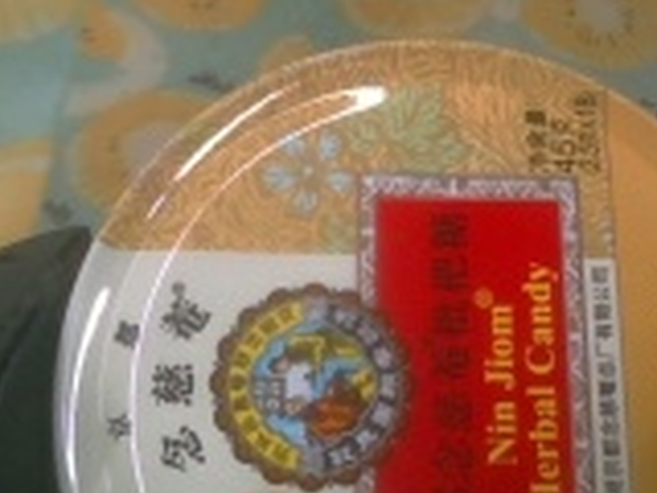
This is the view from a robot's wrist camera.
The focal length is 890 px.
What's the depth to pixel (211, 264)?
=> 2.9 in
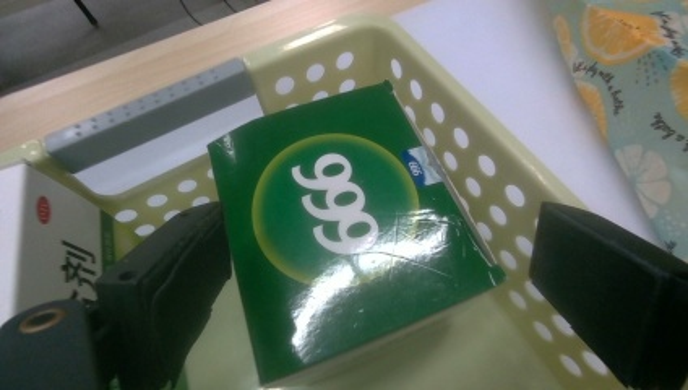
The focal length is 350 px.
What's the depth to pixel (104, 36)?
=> 51.7 in
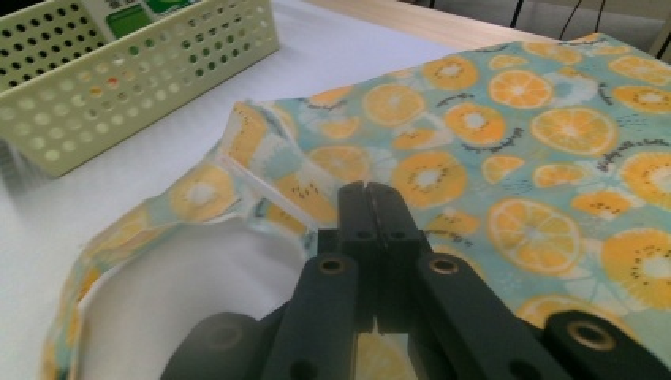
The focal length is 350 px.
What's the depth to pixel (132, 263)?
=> 9.0 in
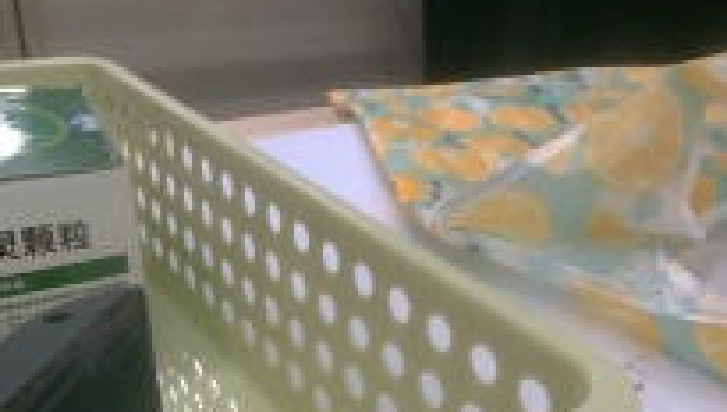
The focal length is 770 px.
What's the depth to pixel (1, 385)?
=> 2.8 in
